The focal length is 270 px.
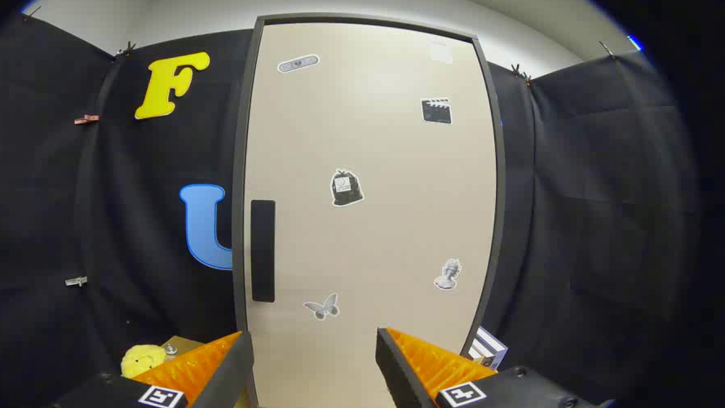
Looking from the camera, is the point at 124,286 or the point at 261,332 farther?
the point at 124,286

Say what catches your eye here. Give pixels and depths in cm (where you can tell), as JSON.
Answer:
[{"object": "cabinet door", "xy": [370, 219], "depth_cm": 32.9}, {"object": "yellow soft toy", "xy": [143, 360]}]

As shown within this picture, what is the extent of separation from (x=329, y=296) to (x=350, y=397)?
0.795 feet

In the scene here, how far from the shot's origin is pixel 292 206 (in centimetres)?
31.6

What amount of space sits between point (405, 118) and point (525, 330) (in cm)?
105.1

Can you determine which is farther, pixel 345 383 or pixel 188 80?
pixel 188 80

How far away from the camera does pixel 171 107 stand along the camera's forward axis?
2.226 ft

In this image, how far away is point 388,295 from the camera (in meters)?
0.338

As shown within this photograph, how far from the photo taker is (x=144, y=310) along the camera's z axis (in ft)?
2.146

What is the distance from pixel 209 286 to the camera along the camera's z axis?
718mm

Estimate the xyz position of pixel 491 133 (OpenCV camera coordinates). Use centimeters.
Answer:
(19.0, -11.7, 34.4)

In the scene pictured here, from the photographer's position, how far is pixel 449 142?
0.337m

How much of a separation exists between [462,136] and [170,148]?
32.59 inches

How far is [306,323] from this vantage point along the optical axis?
0.326 meters

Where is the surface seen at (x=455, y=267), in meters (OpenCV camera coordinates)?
(0.132, 0.097, 0.347)

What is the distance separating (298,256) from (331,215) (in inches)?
2.88

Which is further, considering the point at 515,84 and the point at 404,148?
the point at 515,84

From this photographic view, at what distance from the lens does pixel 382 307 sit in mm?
338
